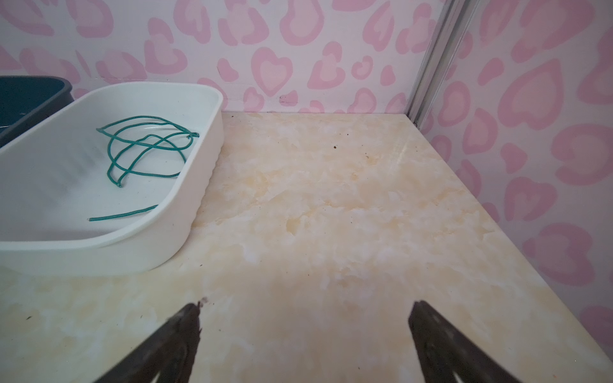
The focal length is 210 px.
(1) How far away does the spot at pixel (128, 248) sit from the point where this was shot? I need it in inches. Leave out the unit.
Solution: 5.9
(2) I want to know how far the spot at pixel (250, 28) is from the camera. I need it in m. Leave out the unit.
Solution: 0.344
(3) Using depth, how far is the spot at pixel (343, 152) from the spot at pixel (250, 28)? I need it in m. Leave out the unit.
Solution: 0.240
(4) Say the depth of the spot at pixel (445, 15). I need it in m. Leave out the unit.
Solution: 0.349
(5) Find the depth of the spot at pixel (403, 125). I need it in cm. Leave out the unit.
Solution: 39.8
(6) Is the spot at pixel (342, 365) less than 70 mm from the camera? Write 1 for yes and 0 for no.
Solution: 0
